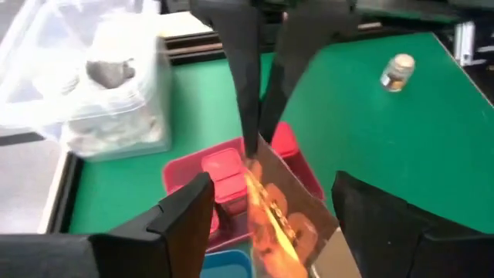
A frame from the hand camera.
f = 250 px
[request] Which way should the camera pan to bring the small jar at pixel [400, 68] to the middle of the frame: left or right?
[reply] right
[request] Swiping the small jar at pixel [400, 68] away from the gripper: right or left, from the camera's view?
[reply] right
